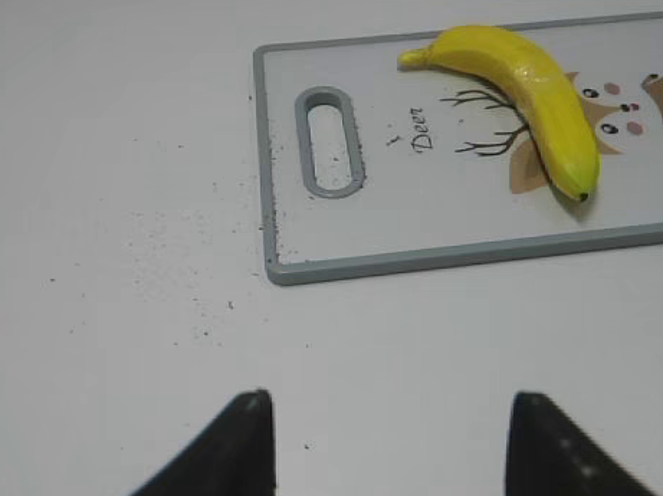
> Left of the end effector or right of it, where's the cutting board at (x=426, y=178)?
Right
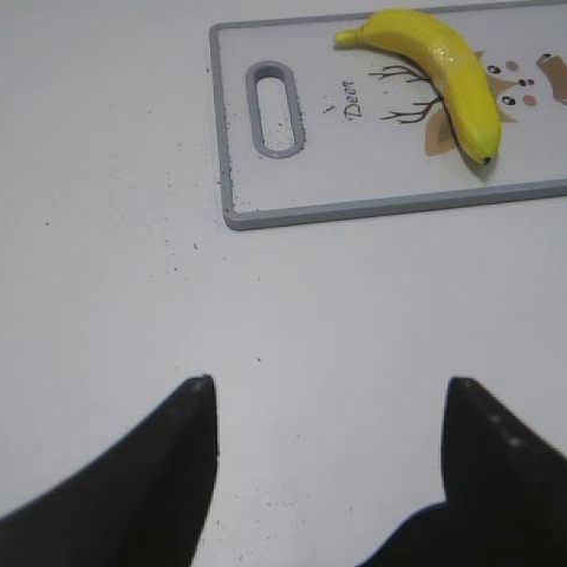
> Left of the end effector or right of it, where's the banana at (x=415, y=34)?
Right
